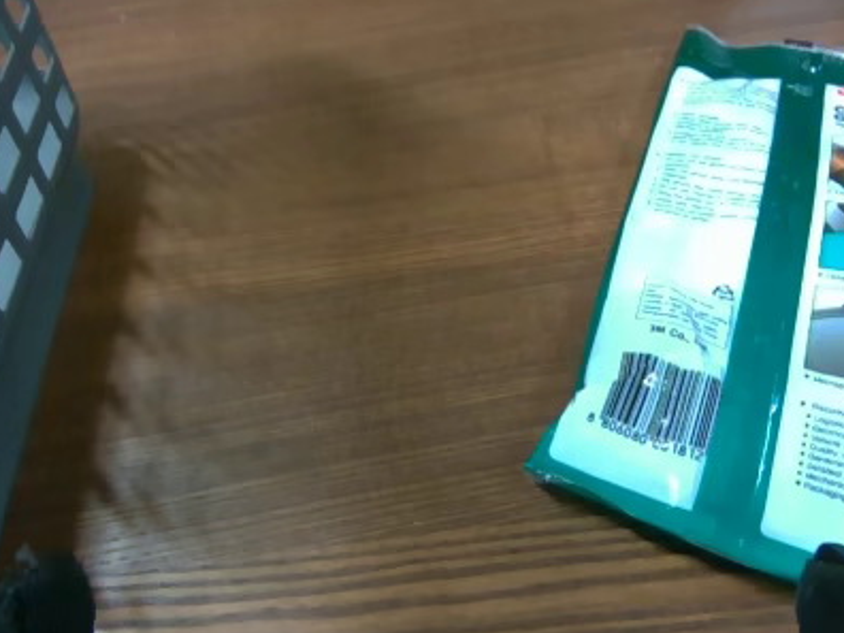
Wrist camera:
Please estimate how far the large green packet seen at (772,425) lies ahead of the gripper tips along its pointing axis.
4.8 in from the fingertips.
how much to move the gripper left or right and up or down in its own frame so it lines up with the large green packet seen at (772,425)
Go 4.2 in right and 2.1 in down.
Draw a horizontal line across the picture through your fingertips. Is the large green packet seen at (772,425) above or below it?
The large green packet seen at (772,425) appears above the fingertips in the picture.
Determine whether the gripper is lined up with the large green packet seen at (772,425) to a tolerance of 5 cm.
nope
